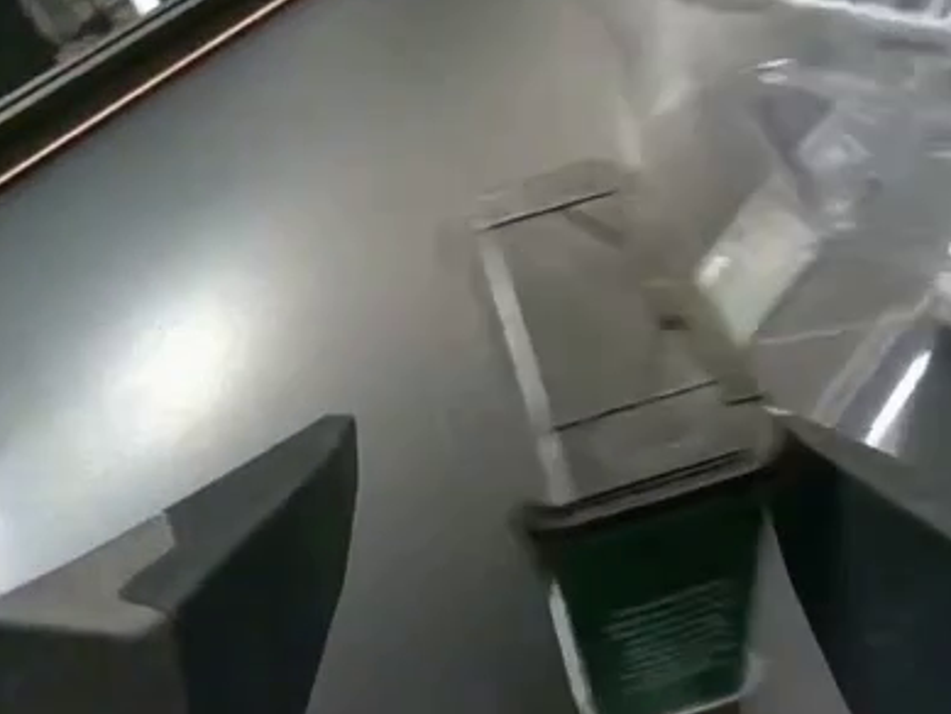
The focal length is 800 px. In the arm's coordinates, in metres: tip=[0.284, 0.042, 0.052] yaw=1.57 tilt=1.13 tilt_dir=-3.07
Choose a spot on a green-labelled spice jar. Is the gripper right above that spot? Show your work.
Green-labelled spice jar: pixel (653, 585)
Where the gripper would land: (564, 445)
Offset right in the image ≈ 0.009 m
Offset up in the image ≈ -0.020 m
Image right, in the arm's axes = (cos(yaw), sin(yaw)) = (cos(1.57), sin(1.57)) = (0.001, 1.000)
Image up, in the arm's axes = (-sin(yaw), cos(yaw)) = (-1.000, 0.001)
Move = offset right × image right + offset up × image up = 0.009 × (0.001, 1.000) + (-0.020) × (-1.000, 0.001) = (0.020, 0.009) m
New position = tip + move = (0.284, 0.042) + (0.020, 0.009) = (0.304, 0.051) m
Length of the move = √(0.020² + 0.009²) = 0.022 m
Lined up (within 0.02 m)? 0.022 ≥ 0.02, so no
